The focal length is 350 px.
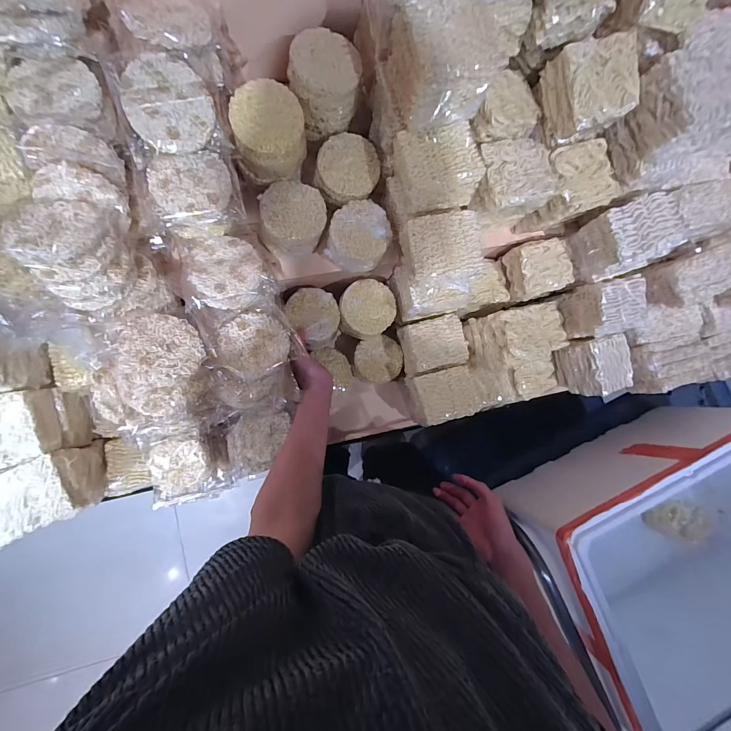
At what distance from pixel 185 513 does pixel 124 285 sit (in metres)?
1.218

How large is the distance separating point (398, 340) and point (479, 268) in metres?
0.286

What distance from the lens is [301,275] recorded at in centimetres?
71.0

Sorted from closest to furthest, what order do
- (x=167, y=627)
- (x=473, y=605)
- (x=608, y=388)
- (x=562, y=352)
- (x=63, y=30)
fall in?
(x=167, y=627), (x=473, y=605), (x=63, y=30), (x=608, y=388), (x=562, y=352)

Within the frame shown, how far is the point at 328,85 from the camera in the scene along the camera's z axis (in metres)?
0.551

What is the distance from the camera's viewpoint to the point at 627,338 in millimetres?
799

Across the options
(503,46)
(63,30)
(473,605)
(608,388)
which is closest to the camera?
(473,605)

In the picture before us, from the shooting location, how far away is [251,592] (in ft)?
1.013

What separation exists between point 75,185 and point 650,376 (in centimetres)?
112.0

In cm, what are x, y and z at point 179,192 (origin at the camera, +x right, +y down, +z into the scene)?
(-27.6, -25.6, 52.2)

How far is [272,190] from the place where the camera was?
0.621 metres

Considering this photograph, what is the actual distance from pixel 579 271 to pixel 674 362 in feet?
1.021

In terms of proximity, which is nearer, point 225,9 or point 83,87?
point 83,87

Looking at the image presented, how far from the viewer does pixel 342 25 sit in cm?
61.6

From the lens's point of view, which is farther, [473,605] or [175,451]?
[175,451]

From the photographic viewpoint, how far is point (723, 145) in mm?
678

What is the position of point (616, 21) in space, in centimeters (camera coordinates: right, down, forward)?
(41.5, -56.8, 58.2)

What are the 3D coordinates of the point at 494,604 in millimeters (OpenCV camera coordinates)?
(122, 227, 334)

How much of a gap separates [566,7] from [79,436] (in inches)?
43.87

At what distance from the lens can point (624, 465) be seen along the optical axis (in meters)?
0.801

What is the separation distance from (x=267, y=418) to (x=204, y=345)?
216mm

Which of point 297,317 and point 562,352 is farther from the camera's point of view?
point 562,352

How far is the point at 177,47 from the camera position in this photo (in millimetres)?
493
